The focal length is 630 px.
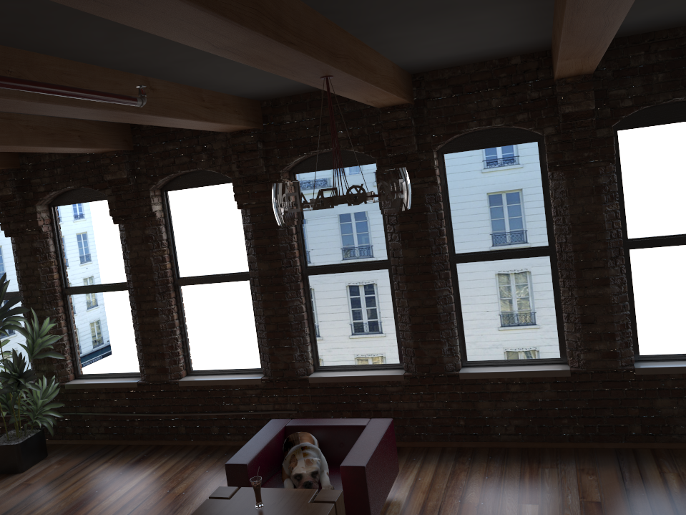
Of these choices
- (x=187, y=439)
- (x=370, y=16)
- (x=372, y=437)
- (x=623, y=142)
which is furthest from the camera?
(x=187, y=439)

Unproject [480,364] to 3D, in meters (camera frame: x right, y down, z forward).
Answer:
(1.26, 0.98, 5.89)

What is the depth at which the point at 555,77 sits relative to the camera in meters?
4.91

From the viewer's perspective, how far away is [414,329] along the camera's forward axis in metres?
5.87

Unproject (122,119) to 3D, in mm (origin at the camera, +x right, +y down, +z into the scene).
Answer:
(-1493, -936, 4254)

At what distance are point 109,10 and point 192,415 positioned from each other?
212 inches

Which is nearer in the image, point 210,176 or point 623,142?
point 623,142

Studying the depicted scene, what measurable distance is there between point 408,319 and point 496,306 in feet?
2.63

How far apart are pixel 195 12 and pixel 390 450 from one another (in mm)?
3818

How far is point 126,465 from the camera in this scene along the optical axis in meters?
6.45

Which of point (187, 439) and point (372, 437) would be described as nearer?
point (372, 437)

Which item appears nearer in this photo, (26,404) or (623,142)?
(623,142)

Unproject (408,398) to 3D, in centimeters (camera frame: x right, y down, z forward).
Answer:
(61, 131, 598)

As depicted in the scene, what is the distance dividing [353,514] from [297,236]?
8.93 feet

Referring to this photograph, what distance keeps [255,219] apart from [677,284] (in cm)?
381

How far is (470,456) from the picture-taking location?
223 inches

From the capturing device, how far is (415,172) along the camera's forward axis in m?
5.62

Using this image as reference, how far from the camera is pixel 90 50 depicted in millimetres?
3400

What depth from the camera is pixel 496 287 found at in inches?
227

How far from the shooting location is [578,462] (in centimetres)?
531

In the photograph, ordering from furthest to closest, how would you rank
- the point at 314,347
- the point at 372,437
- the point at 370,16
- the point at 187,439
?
the point at 187,439
the point at 314,347
the point at 372,437
the point at 370,16

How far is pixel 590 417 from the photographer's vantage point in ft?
18.1

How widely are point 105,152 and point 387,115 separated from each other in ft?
9.54
